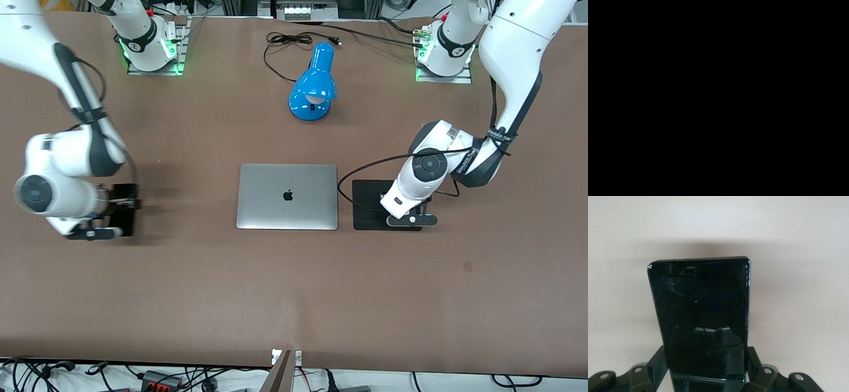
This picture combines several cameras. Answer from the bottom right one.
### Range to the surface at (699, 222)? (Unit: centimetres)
17.9 cm.

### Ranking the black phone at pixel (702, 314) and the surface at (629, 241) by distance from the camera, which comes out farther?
The surface at (629, 241).

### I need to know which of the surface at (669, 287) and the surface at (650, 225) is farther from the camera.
The surface at (650, 225).

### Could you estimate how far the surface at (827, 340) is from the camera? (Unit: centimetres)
23.8 cm.

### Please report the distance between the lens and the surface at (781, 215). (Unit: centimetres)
17.9 cm.

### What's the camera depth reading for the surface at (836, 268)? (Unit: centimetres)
20.1 cm.

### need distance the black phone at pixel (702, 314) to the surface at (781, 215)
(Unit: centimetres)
14.7 cm.

